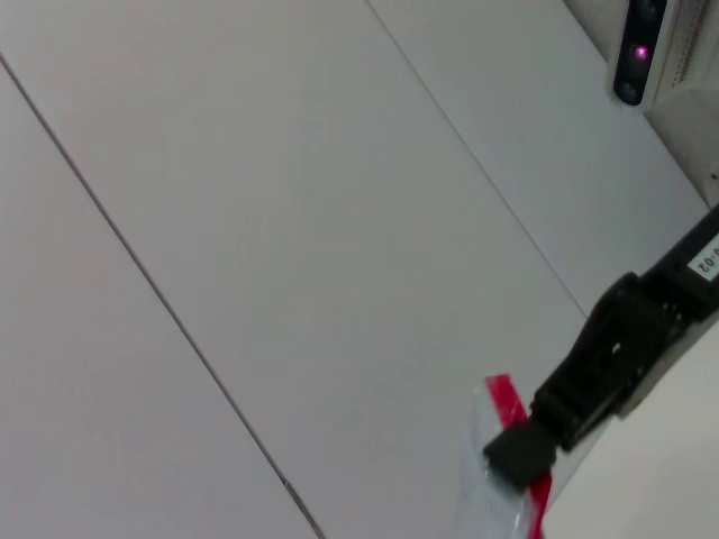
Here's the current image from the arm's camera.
Input: What depth would a depth sensor at the camera report for pixel (416,57)? Say it as you would aloud.
Output: twenty-six inches
Input: How far does pixel (601,184) lie from the point of view of this shot? Say it as you would aloud.
Output: thirty inches
Input: What depth would a depth sensor at the camera report for pixel (256,259)? Say it as you would aloud.
Output: nineteen inches
Input: Range to pixel (633,151)? Say it as you would aloud.
Output: thirty-two inches
Input: Farther one, pixel (253,83) or pixel (534,39)?
Output: pixel (534,39)
